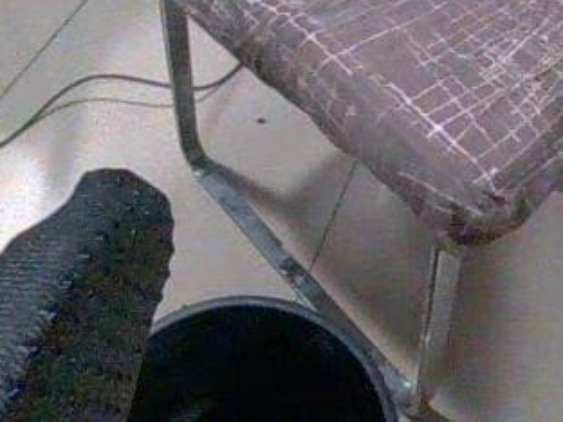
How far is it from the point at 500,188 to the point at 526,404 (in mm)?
388

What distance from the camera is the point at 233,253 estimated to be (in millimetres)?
875

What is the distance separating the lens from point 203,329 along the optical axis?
0.587 metres

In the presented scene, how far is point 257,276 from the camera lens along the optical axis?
856 mm

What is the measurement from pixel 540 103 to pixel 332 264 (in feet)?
1.417

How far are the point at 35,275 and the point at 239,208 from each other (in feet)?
2.729

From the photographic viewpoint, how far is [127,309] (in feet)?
0.292

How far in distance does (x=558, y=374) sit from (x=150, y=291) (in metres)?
0.746

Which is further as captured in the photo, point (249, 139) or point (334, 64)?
point (249, 139)

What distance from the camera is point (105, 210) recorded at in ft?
0.283

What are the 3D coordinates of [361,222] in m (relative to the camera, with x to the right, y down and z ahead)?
(0.097, 0.014, 0.882)

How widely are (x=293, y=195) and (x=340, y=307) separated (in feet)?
0.527

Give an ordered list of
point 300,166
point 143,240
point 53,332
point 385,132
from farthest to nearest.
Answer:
point 300,166 → point 385,132 → point 143,240 → point 53,332

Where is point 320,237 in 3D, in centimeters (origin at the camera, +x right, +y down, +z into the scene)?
(4.7, 3.0, 87.8)

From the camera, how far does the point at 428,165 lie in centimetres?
44.8

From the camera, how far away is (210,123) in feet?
3.245

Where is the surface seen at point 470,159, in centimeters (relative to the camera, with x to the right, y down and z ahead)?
(11.6, -3.1, 44.1)

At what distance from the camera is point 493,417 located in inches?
29.28

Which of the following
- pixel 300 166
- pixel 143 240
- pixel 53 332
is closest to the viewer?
pixel 53 332

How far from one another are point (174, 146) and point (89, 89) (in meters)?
0.169

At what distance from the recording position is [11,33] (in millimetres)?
1120

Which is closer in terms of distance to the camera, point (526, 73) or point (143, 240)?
point (143, 240)

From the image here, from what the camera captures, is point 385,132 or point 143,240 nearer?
point 143,240
